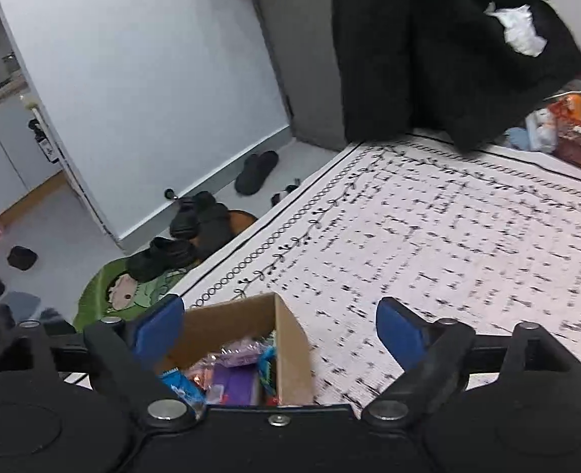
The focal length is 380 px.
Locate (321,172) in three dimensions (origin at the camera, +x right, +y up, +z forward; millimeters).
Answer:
(49, 100, 582)

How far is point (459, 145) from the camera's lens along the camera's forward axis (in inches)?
19.27

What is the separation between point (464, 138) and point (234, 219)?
3.138 feet

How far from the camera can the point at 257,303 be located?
1.047 feet

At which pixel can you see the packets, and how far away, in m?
(233, 360), 0.314 m

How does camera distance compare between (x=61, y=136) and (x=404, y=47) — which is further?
(x=61, y=136)

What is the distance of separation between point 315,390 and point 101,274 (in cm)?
118.6

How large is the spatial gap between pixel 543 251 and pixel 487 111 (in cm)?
24.5

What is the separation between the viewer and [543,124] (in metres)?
0.48

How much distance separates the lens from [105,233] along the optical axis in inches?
57.69

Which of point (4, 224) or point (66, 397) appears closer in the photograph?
point (66, 397)

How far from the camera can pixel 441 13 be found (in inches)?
17.08

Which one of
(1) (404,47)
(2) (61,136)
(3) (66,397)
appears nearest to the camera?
(3) (66,397)

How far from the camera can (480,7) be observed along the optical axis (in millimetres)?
469

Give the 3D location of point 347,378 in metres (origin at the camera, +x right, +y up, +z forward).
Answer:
(0.053, -0.132, 0.330)

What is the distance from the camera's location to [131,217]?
1.31m

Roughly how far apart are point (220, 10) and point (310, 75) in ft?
1.41

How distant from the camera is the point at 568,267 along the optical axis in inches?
12.64
